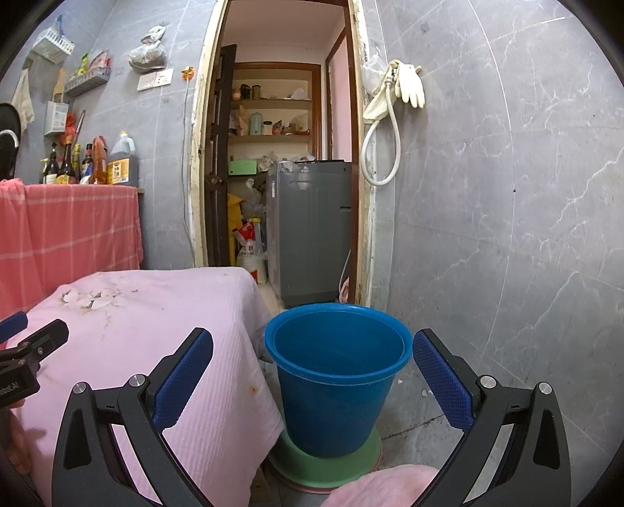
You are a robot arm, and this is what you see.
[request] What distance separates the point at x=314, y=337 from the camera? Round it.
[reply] 21 in.
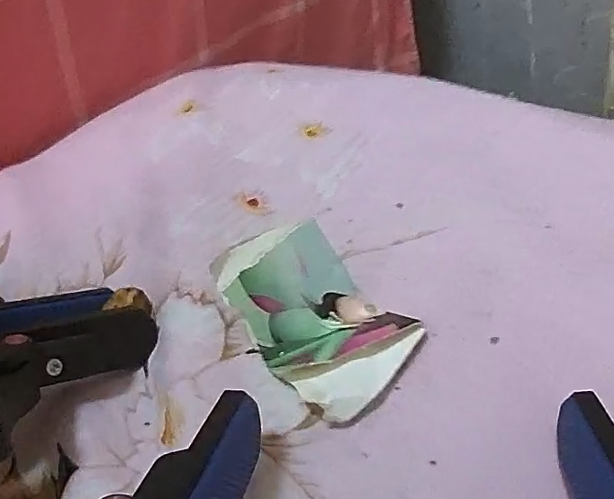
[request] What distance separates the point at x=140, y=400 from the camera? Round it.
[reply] 6 in.
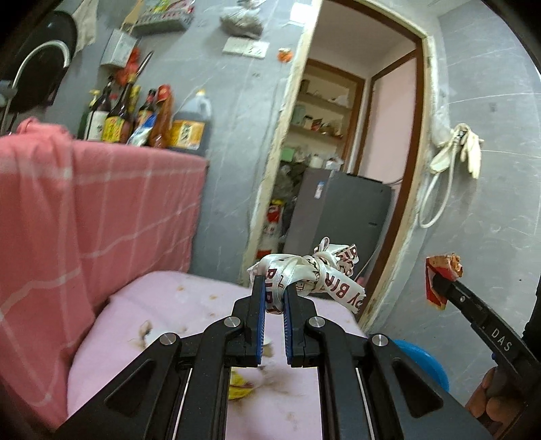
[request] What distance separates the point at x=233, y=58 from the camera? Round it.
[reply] 23 in.
